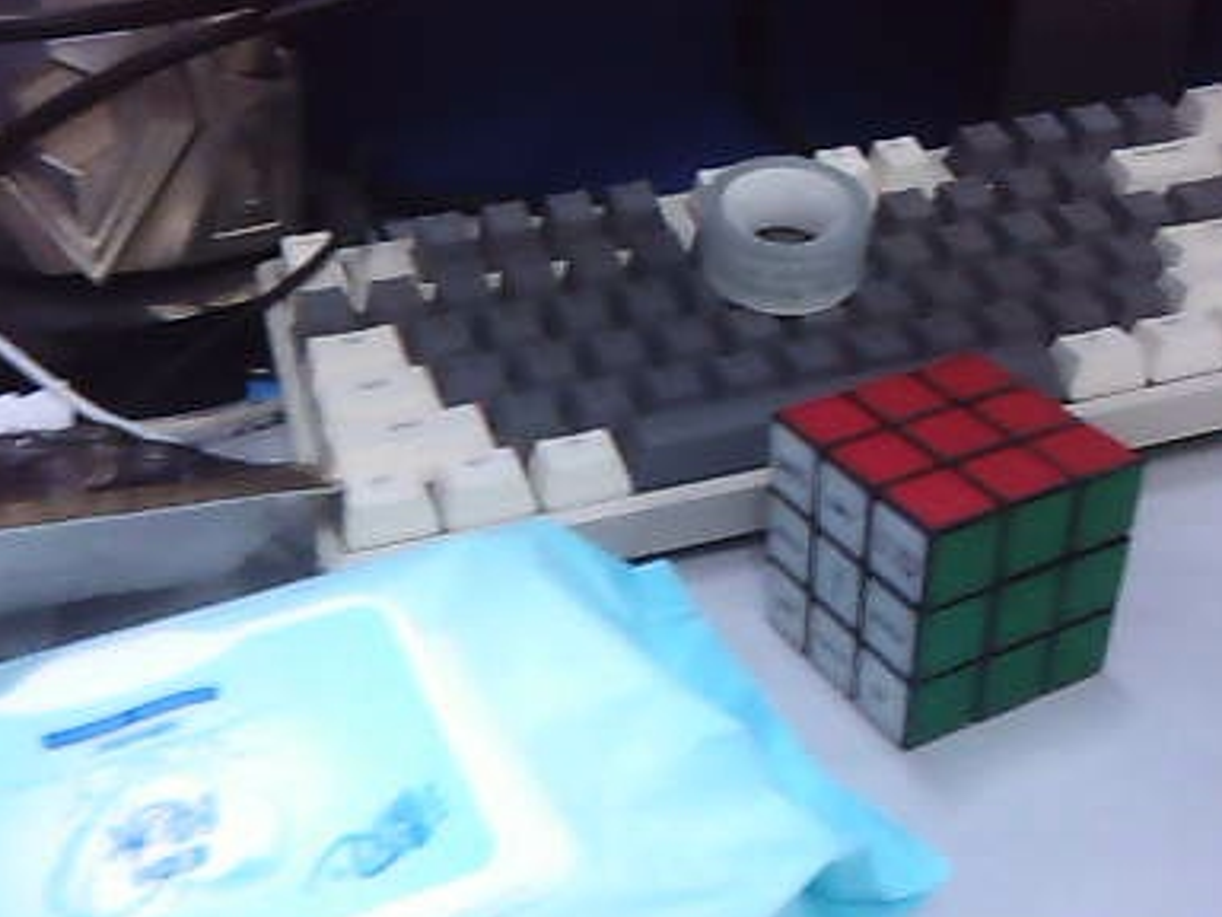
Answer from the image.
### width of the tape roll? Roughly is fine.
Measured across, the tape roll comes to 2 inches.

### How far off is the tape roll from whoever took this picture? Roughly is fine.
Looking through the camera, the tape roll is about 16 inches away.

